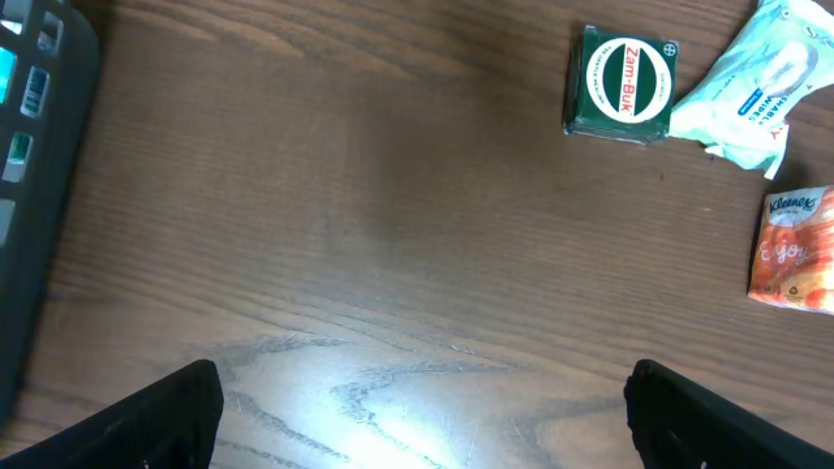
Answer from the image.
### Is the green tin seen at (x=620, y=78) too wide to fit in the gripper, which opens to 40 mm? Answer in JSON.
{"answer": true}

### In the wrist camera image, does the green tin seen at (x=620, y=78) need to be moved right or left to be at the teal packet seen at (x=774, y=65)? Answer in JSON.
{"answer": "right"}

